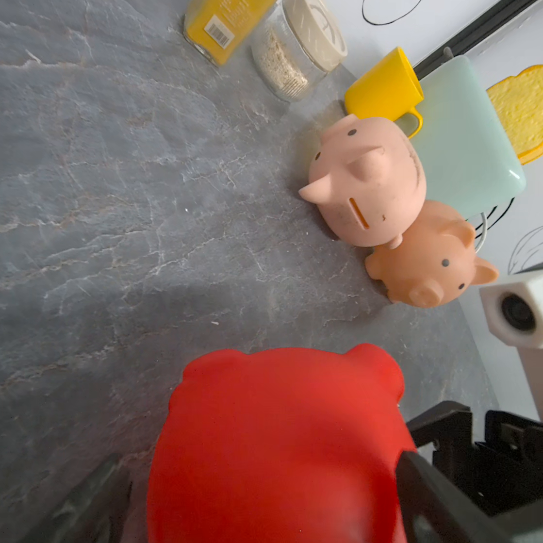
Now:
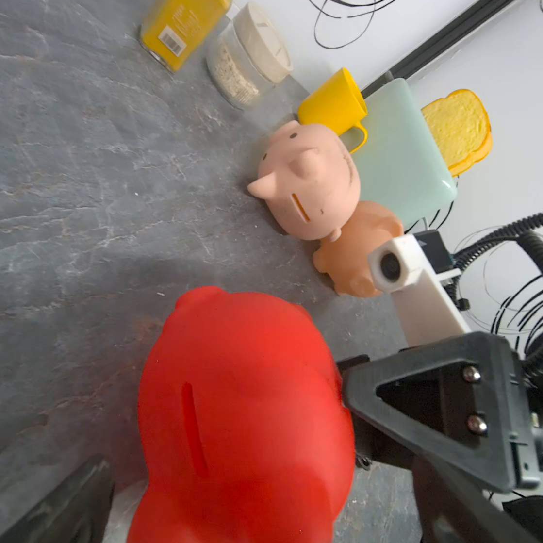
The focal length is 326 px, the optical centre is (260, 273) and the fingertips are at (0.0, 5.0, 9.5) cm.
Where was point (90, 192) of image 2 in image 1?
[140, 213]
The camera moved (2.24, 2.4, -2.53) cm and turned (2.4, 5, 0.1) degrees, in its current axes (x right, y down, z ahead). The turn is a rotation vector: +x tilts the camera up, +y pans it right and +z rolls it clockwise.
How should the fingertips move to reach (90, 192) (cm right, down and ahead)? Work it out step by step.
Match in image 1: (140, 213)
Lens distortion: small
Corrected for the turn = (140, 213) rotated by (-2.4, -5, -0.1) degrees = (107, 225)
Shift in y = 225 - 192 = 33 px
Pixels from centre = 225 - 273 = -48 px
Depth = (focal length * move down - pixels from centre * move ahead) / shift = (326 * 2.4 - (-48) * (-2.53)) / 33 = (782.4 - 121.44) / 33 = 660.96 / 33 = 20.0 cm
Right of the camera ~ -10.4 cm
Down from the camera ~ -4.6 cm
Offset = (right, down, depth) - fingertips = (-10.4, -4.6, 20.0) - (0.0, 5.0, 9.5) = (-10.4, -9.6, 10.5) cm
Would closing now pinch that exact spot? no
